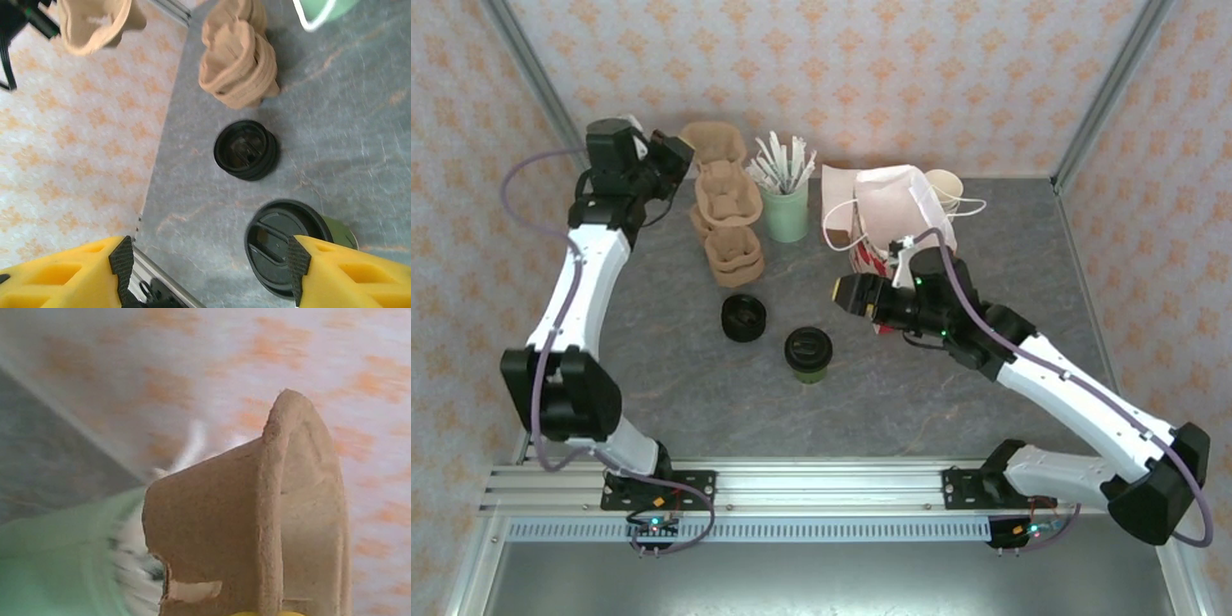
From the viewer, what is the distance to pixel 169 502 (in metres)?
0.137

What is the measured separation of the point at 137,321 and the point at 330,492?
1.018 ft

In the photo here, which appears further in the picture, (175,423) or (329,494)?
(175,423)

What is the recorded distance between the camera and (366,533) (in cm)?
61.7

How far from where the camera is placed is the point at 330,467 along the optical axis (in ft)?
0.491

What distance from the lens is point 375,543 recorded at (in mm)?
632

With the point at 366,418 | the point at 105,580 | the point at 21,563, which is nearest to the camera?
the point at 105,580

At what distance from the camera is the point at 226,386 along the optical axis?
456 mm

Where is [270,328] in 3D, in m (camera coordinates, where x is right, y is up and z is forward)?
(0.053, 0.109, 0.393)

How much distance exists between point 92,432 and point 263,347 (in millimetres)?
212

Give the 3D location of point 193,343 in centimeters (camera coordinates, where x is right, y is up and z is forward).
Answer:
(-1.0, 10.2, 42.3)

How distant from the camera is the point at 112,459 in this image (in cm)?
53.6

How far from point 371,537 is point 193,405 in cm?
30.8

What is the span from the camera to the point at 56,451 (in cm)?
48.2

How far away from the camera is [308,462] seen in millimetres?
138

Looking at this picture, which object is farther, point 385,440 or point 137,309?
point 385,440

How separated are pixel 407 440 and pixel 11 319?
1.253 feet

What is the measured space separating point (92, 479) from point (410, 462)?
1.072 feet

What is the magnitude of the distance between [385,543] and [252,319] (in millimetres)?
382

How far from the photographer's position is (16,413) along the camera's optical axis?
1.501 ft

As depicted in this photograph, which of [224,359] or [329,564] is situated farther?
[224,359]

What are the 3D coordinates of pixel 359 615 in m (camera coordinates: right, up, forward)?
(0.271, -0.270, 0.837)

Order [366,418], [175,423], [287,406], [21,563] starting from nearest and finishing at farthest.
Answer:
[287,406], [21,563], [366,418], [175,423]
